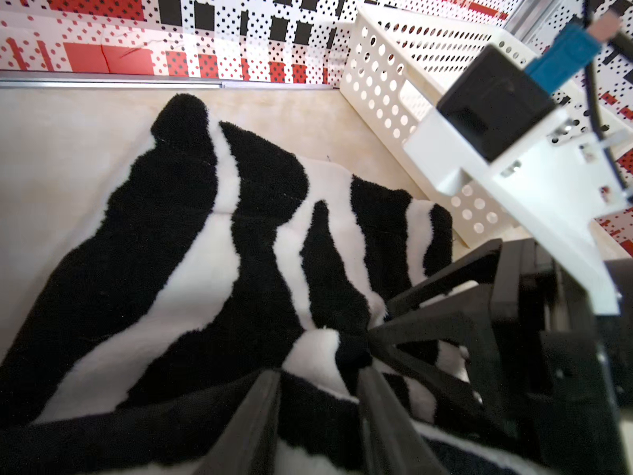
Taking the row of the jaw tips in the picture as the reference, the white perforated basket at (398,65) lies above it.
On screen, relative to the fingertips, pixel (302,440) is lower.
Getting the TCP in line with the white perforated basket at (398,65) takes 78mm right and 108mm up.
